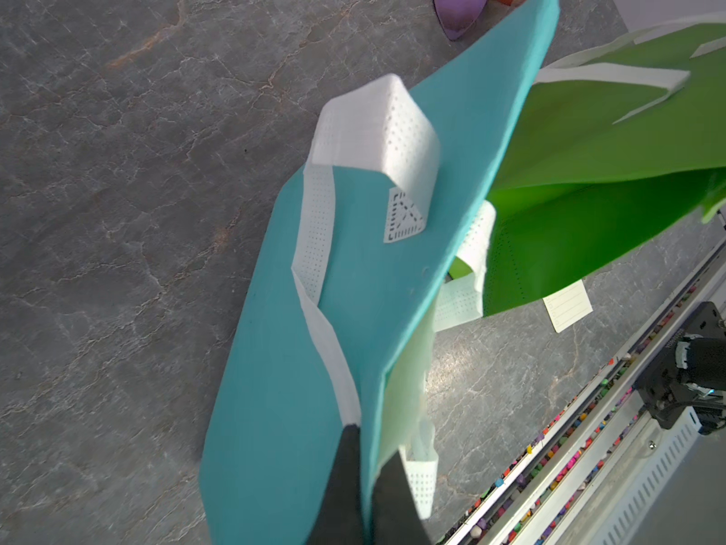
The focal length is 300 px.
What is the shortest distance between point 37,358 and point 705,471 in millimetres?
762

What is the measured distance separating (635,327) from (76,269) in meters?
0.627

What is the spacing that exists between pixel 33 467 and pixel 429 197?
0.327 m

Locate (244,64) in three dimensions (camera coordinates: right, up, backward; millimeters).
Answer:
(-117, 192, -298)

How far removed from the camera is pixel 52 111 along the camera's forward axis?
0.246m

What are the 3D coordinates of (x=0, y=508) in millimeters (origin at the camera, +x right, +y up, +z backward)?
(-254, -155, -212)

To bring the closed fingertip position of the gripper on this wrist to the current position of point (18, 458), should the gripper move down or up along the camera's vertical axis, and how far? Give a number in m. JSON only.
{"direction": "down", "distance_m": 0.076}

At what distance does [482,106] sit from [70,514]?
1.156ft

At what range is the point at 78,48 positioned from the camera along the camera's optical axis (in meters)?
0.256

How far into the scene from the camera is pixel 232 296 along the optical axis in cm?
27.2

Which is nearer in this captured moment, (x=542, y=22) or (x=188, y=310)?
(x=542, y=22)

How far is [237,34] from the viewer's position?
299 millimetres

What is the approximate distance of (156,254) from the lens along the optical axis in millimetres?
257

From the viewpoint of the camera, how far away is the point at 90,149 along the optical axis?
251 mm

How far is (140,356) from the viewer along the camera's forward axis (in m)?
0.246

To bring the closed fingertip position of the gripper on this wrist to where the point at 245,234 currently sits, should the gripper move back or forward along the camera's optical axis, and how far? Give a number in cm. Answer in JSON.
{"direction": "forward", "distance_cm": 18.4}

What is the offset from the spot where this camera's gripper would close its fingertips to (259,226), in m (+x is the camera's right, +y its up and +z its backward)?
(-0.096, 0.090, -0.189)

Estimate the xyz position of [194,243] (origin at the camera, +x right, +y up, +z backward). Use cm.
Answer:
(-14.8, 2.4, -26.7)

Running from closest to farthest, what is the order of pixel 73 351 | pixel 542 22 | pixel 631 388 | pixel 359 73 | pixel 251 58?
pixel 542 22
pixel 73 351
pixel 251 58
pixel 359 73
pixel 631 388

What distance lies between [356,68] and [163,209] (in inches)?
9.51

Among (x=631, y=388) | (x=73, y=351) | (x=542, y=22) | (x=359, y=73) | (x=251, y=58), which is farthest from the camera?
(x=631, y=388)

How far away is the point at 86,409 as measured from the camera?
232mm

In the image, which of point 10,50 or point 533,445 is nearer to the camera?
point 10,50

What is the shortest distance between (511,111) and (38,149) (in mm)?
344

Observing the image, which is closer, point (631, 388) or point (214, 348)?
point (214, 348)

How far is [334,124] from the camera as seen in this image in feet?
0.329

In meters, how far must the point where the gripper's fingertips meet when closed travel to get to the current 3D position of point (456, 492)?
0.286
